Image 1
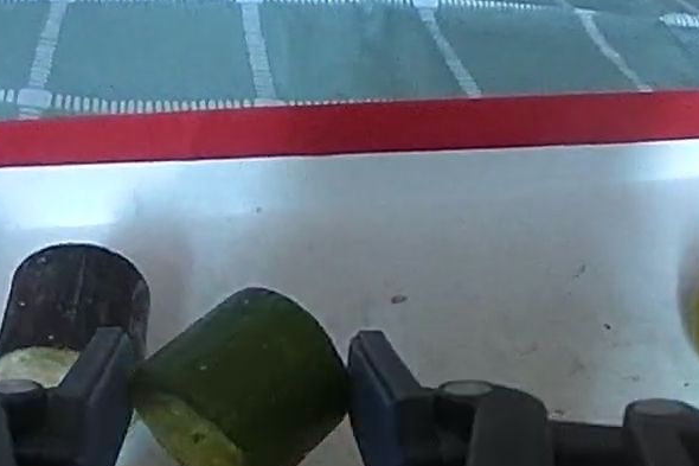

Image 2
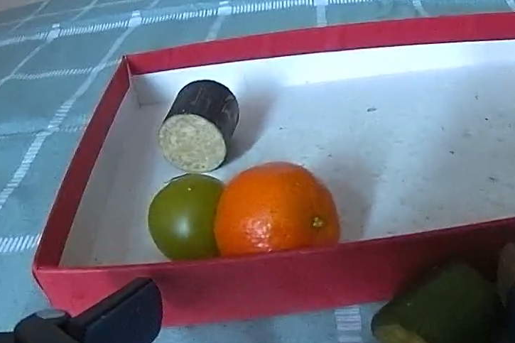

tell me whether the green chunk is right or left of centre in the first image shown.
Left.
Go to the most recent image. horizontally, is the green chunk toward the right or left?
Right.
